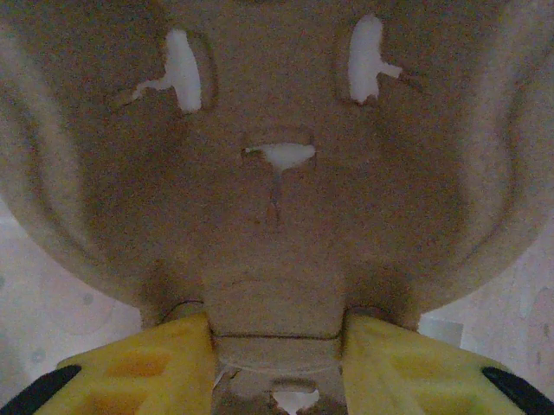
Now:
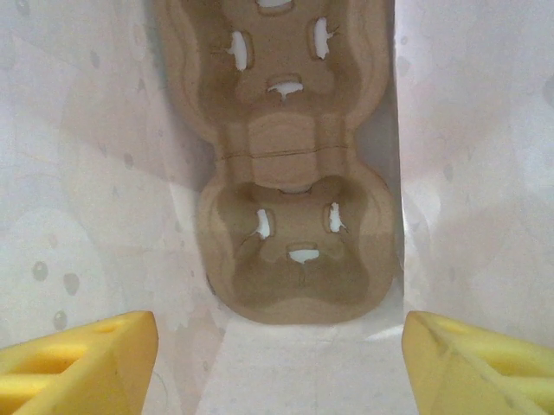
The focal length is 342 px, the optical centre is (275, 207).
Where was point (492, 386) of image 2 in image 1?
on the gripper
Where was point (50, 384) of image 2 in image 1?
on the gripper
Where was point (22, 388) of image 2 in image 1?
on the gripper
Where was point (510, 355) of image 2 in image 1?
on the gripper
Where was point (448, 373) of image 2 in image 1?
on the gripper
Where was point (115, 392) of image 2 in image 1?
on the gripper
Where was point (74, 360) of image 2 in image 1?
on the gripper
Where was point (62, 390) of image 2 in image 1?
on the gripper
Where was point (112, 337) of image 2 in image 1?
on the gripper
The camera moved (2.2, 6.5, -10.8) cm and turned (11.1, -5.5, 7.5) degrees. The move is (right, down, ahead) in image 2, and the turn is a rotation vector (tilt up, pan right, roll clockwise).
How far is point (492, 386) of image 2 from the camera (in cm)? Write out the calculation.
Match in image 1: it moves with the camera, so can't triangulate
Depth by eye ≈ 5.8 cm
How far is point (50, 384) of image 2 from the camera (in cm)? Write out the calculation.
Match in image 1: it moves with the camera, so can't triangulate
Depth by eye ≈ 5.8 cm
